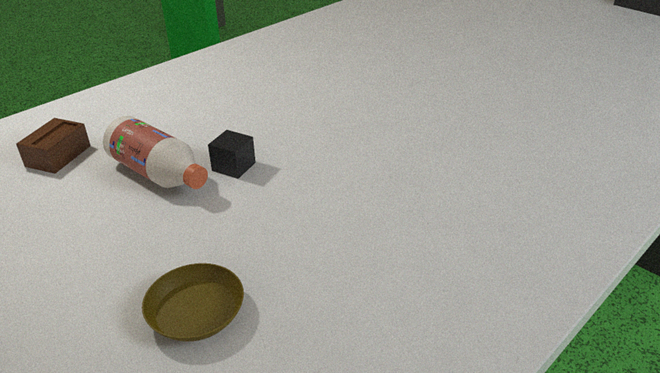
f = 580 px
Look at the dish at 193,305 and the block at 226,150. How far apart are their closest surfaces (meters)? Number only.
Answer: 0.18
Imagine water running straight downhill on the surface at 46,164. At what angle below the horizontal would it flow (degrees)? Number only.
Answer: 90
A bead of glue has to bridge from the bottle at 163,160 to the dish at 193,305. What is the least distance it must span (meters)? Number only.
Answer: 0.13
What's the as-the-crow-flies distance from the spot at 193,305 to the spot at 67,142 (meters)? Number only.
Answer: 0.36
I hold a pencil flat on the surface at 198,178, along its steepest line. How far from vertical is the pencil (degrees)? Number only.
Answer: 0
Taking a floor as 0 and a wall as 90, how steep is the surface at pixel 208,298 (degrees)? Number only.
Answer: 0
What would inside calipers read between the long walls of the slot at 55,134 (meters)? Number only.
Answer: 0.03
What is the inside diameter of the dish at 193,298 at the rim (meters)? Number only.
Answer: 0.10
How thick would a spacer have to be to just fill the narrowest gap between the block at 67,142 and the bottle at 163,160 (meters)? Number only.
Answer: 0.06
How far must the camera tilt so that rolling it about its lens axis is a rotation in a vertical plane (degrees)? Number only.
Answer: 36
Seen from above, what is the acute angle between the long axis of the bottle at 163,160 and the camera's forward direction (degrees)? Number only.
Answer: 51
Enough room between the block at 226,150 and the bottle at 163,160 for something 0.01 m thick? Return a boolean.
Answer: true
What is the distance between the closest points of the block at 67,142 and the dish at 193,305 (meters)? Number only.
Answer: 0.30
